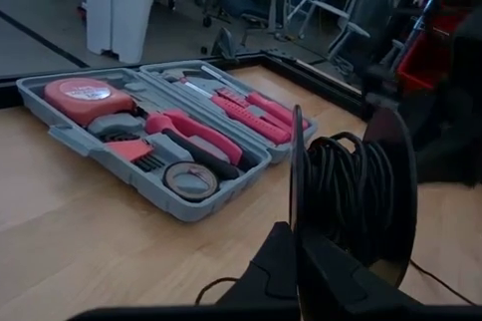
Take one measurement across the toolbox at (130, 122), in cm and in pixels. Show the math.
True span ≈ 20.9 cm
Opposite edges: (46, 75), (245, 188)
Span in pixels = √((245 − 46)² + (188 − 75)²) = 229 px
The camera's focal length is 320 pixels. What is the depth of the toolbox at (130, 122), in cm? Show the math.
Distance from the camera = focal length × true span ÷ span in pixels = 320 × 20.9 ÷ 229 = 29.2 cm
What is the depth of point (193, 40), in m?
3.19
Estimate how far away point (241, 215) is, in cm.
27.0
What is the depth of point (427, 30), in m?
1.61
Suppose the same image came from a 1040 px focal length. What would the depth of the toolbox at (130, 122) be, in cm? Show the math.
Distance from the camera = focal length × true span ÷ span in pixels = 1040 × 20.9 ÷ 229 = 94.9 cm
